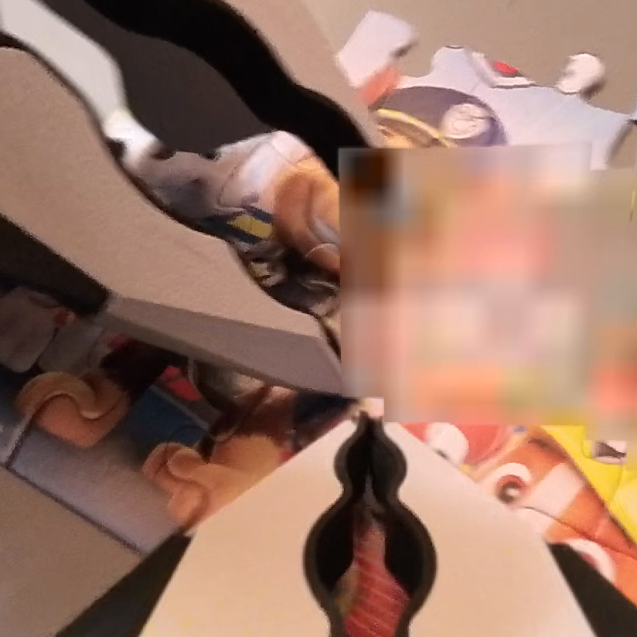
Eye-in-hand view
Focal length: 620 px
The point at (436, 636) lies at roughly 7 cm from the camera.
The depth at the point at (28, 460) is 16 cm.
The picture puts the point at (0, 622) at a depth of 14 cm.
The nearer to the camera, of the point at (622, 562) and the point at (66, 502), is the point at (622, 562).
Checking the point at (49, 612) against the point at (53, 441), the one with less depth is the point at (49, 612).
